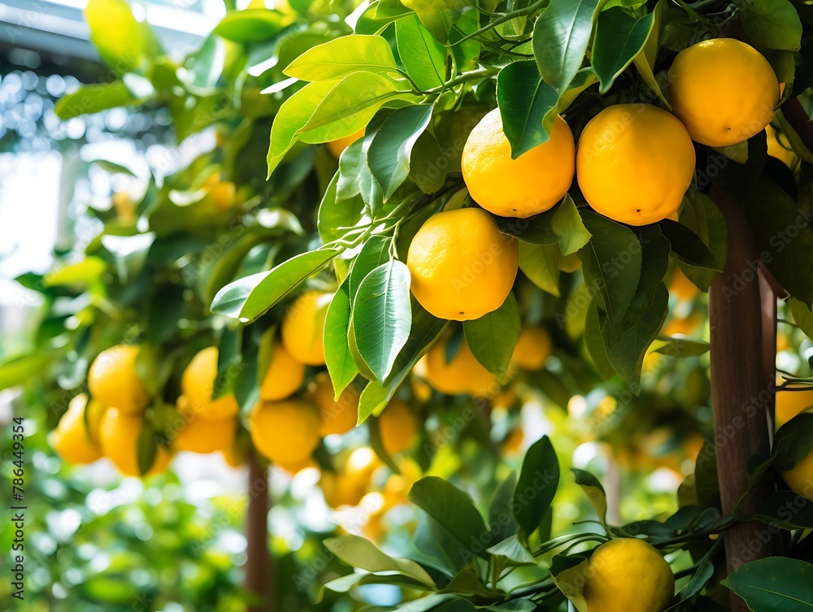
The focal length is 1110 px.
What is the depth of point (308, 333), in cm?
93.2
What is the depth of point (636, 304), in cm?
65.8
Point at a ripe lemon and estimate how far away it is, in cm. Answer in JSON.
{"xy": [635, 163], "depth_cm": 60.9}
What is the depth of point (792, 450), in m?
0.73
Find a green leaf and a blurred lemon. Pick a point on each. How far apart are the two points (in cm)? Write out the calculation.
Green leaf: at (269, 285), depth ≈ 68.6 cm
Blurred lemon: at (456, 371), depth ≈ 103.8 cm
Difference across the image ≈ 15.1 cm
Depth difference = 103.8 - 68.6 = 35.2 cm
Distance = √(difference across the image² + depth difference²) = √(15.1² + 35.2²) = 38.3 cm
